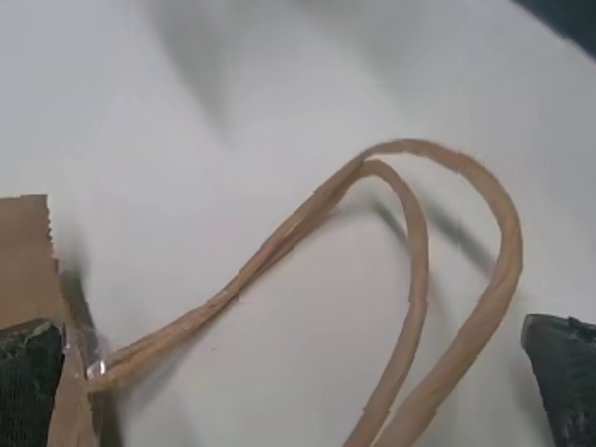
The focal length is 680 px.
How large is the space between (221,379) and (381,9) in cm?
11.1

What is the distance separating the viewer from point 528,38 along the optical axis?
0.156m

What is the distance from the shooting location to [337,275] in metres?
0.142

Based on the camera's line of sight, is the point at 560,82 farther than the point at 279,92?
No

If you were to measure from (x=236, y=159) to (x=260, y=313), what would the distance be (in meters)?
0.052

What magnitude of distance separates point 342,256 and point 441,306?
0.087 feet

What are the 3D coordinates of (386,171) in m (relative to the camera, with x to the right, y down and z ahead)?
(0.019, -0.011, 0.151)

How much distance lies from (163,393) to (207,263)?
0.110 ft

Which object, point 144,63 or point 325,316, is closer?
point 325,316

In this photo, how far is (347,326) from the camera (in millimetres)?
134

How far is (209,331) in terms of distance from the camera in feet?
0.490

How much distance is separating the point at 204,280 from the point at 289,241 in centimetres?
2.3

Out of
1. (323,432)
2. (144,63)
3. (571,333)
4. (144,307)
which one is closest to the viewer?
(571,333)

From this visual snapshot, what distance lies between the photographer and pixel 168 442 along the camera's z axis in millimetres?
137

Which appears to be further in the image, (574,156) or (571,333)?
(574,156)

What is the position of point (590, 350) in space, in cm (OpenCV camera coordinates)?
(3.6, 1.6, 8.5)

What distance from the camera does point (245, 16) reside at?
8.95 inches

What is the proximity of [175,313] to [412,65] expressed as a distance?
3.27 inches

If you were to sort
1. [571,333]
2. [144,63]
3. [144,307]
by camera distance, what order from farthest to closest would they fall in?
[144,63] > [144,307] > [571,333]

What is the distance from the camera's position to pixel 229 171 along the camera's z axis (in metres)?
0.180

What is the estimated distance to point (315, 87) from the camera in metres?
0.185

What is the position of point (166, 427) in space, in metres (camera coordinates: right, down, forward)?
(-0.028, 0.044, 0.140)

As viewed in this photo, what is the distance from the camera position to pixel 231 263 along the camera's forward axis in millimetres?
159
